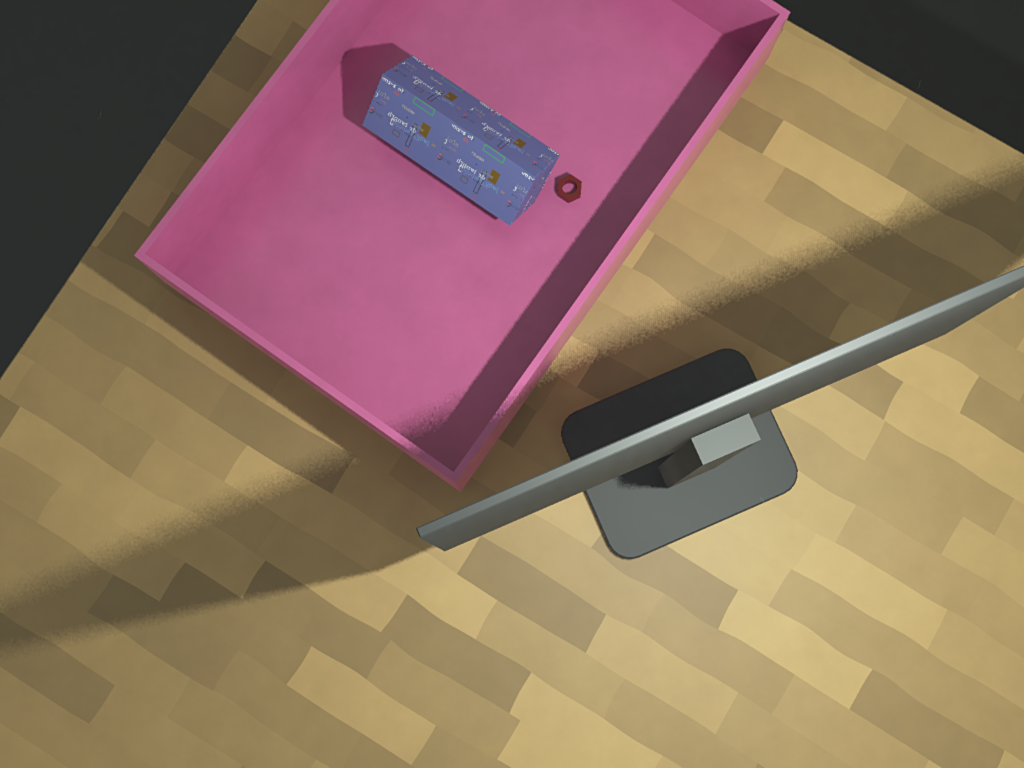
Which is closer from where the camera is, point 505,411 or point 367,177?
point 505,411

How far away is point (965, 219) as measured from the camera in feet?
4.798

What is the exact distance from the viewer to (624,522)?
1.402 metres

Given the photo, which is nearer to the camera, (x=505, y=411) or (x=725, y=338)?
(x=505, y=411)

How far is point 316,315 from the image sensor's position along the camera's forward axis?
1445 millimetres

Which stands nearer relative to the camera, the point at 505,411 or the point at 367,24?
the point at 505,411

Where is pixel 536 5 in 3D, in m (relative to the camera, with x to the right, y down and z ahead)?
(0.028, -0.430, 1.500)

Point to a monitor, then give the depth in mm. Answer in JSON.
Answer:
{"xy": [697, 438], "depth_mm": 1144}

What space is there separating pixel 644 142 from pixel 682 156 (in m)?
0.132

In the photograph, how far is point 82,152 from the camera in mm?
2242

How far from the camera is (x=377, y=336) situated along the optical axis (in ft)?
4.728

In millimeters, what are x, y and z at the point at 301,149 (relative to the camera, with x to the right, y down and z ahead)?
(-235, -262, 1474)

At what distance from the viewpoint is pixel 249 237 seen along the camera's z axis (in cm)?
145.9

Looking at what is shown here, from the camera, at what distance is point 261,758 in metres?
1.376

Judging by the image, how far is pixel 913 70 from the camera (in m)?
2.260

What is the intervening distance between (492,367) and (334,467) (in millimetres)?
202

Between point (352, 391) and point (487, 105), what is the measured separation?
356mm

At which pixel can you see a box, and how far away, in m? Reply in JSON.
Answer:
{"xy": [459, 139], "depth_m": 1.388}

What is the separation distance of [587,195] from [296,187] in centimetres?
32.4
